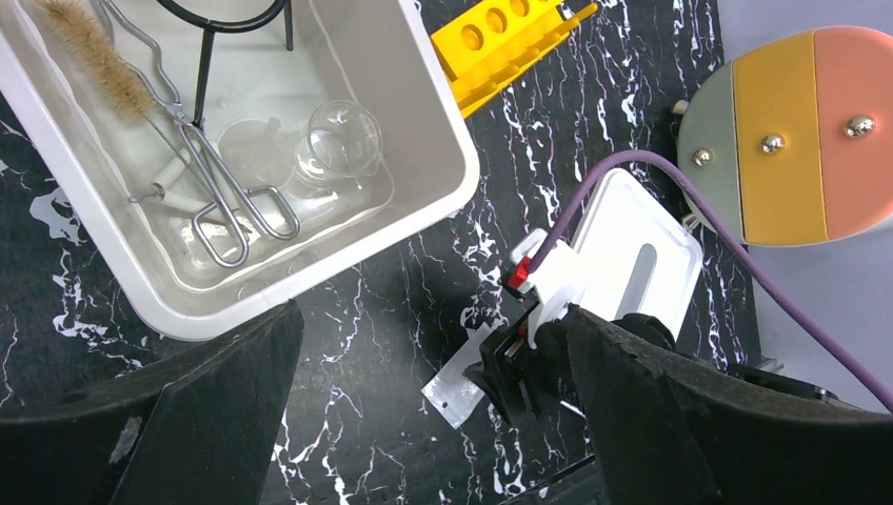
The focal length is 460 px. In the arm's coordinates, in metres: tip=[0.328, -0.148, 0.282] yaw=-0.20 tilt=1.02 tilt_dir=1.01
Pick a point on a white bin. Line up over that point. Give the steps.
White bin: at (361, 60)
Going straight down, the gripper lands at: (280, 290)
Gap right in the picture ≈ 0.042 m
Gap up in the picture ≈ 0.174 m
Picture right, in the arm's axes = (cos(yaw), sin(yaw)) = (cos(-0.20), sin(-0.20)) = (0.980, -0.199)
Picture up, in the arm's axes = (-sin(yaw), cos(yaw)) = (0.199, 0.980)
Move = gap right * picture right + gap up * picture up = 0.042 * (0.980, -0.199) + 0.174 * (0.199, 0.980) = (0.076, 0.162) m
Goal = tip + move = (0.328, -0.148) + (0.076, 0.162) = (0.404, 0.014) m
Distance to move = sqrt(0.076^2 + 0.162^2) = 0.179 m
Lined up to begin with (within 0.02 m)? 0.179 >= 0.02, so no
